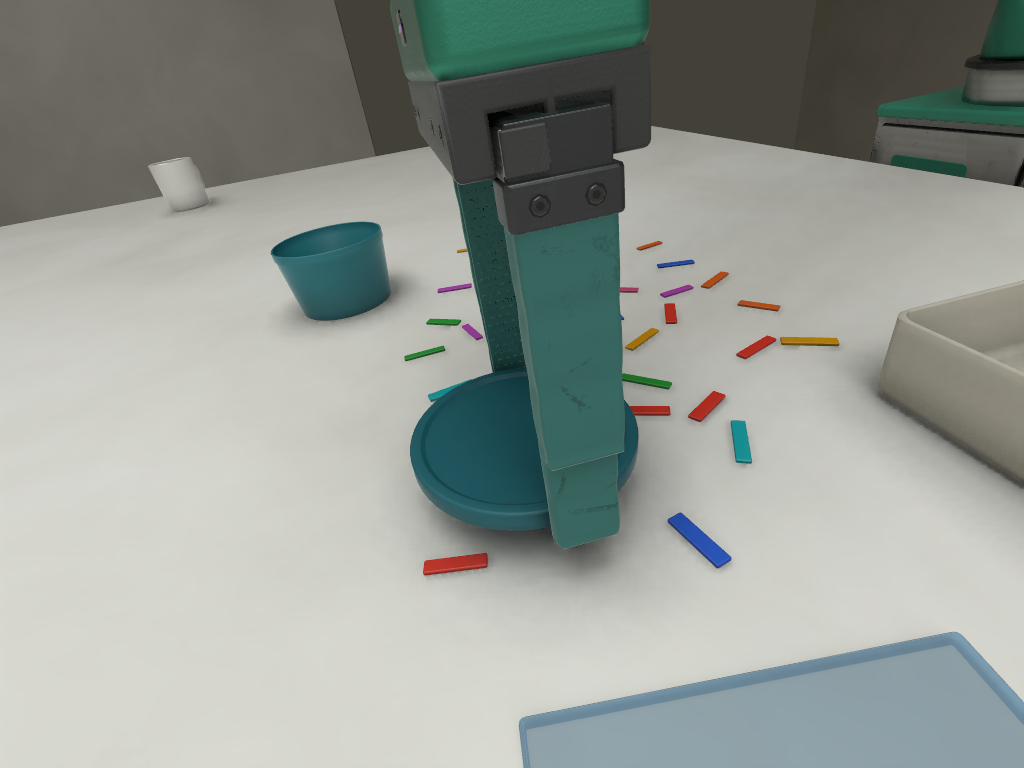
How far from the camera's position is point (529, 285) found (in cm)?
12.0

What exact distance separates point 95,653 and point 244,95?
288.1 cm

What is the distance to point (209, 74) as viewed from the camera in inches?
91.49

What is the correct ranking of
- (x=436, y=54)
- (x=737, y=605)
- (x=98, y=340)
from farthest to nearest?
(x=98, y=340)
(x=737, y=605)
(x=436, y=54)

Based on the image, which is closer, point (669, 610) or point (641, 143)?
point (641, 143)

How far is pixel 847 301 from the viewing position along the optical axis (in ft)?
1.133

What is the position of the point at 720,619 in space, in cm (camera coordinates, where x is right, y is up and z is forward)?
(7.3, -8.2, 17.4)

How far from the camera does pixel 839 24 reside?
113.86 inches

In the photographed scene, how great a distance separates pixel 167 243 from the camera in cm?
82.6

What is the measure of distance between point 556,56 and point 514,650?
0.177 metres

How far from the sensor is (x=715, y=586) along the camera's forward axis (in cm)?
18.4

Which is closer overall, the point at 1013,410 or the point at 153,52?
the point at 1013,410

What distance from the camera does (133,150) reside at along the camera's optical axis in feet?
7.897

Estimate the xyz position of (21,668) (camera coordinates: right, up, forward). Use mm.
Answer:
(-194, -113, 197)

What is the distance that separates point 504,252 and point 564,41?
0.141 m

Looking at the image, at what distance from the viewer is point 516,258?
0.387 feet

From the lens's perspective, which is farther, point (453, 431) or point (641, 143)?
point (453, 431)

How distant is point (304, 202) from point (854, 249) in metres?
0.909

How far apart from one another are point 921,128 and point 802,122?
339.3cm

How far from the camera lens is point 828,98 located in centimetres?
308.2

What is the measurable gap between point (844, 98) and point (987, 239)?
11.259ft

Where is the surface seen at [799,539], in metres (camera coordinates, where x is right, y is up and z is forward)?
(0.113, -0.061, 0.195)

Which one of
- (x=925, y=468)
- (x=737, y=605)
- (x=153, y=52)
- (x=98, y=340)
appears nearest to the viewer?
(x=737, y=605)
